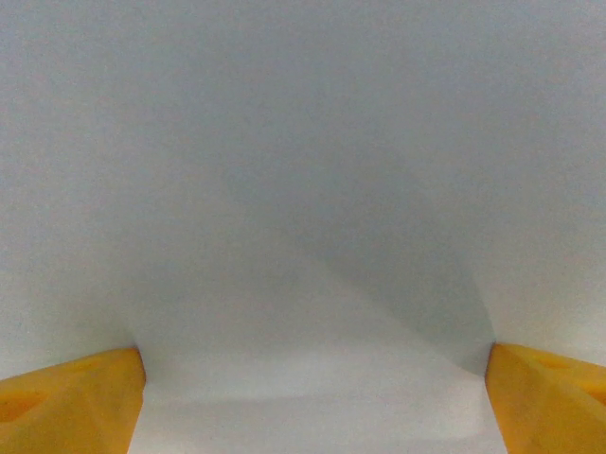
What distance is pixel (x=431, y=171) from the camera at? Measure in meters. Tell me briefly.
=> The z-distance from the camera to pixel (x=431, y=171) is 0.073 m.
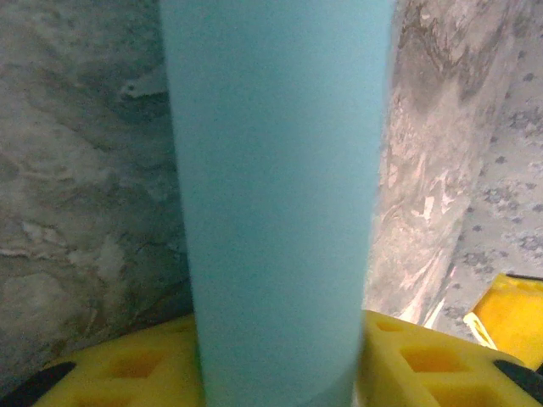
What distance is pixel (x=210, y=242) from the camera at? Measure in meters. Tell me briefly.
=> The z-distance from the camera to pixel (x=210, y=242) is 0.053 m.
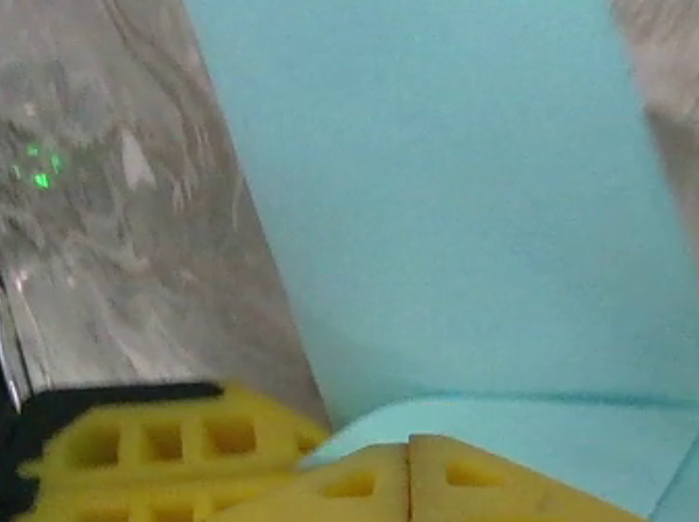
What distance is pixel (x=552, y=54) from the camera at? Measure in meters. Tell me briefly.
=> The z-distance from the camera to pixel (x=552, y=54) is 0.101 m.
